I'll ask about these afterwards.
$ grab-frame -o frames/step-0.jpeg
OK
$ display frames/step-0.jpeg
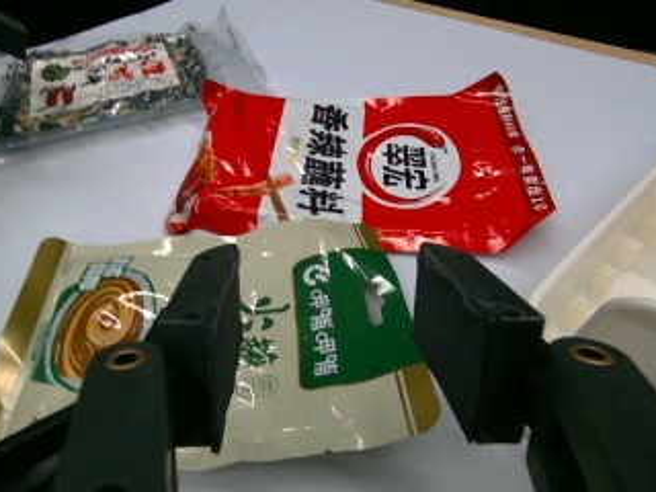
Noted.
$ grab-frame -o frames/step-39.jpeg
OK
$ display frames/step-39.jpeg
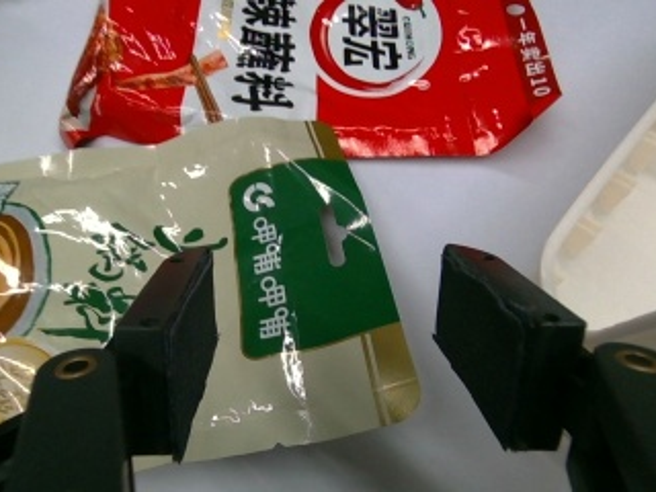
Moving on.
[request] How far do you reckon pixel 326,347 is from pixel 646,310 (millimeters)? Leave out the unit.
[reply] 111
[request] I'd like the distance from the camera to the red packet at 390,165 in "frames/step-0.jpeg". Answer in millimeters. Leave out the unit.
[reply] 291
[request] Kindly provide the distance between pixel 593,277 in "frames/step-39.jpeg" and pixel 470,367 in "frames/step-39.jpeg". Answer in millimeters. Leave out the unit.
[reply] 99
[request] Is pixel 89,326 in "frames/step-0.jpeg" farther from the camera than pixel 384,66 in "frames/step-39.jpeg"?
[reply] No
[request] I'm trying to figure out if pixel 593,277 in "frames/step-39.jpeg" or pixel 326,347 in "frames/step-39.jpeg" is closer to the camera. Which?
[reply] pixel 326,347 in "frames/step-39.jpeg"
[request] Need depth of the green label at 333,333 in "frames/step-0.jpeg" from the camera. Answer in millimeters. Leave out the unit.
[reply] 189
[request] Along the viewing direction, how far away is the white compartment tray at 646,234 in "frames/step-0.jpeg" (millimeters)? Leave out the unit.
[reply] 229
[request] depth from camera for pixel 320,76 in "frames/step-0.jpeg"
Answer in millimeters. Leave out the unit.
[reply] 382
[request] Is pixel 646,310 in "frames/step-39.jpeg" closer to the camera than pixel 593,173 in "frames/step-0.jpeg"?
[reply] Yes
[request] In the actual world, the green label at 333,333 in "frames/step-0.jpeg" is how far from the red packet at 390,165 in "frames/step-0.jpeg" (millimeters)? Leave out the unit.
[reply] 140
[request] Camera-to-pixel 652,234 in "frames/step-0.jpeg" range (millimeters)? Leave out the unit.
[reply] 229
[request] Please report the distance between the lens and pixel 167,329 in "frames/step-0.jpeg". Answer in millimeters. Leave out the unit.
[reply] 72
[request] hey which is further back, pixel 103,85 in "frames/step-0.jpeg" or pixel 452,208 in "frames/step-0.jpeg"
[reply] pixel 103,85 in "frames/step-0.jpeg"
